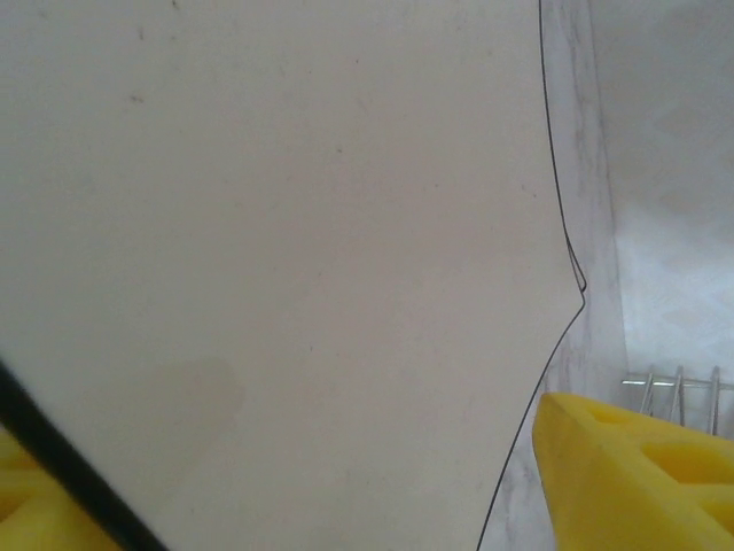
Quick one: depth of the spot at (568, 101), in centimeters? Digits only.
29
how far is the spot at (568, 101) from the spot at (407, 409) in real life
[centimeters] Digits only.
22
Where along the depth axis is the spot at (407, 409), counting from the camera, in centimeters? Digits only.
18
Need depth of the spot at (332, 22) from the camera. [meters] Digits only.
0.14
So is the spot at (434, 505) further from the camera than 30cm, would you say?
No.
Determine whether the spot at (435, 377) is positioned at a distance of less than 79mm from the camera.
No.
